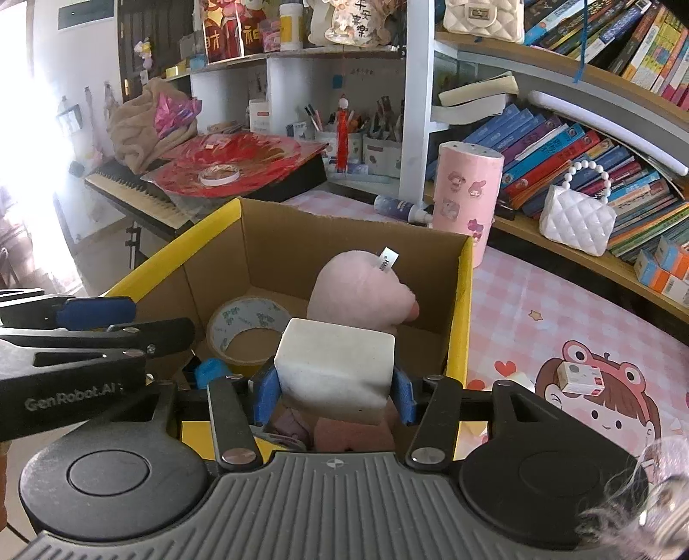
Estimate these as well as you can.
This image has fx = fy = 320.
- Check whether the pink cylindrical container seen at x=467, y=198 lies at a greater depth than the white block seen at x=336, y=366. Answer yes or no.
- yes
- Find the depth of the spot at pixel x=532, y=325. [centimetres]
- ~33.2 cm
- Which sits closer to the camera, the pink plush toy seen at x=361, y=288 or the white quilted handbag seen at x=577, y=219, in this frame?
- the pink plush toy
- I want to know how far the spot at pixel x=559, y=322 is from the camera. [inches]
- ~13.2 in
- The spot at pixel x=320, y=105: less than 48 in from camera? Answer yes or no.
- yes
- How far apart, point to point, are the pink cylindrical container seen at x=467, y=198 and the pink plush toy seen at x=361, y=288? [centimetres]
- ~22.2 cm
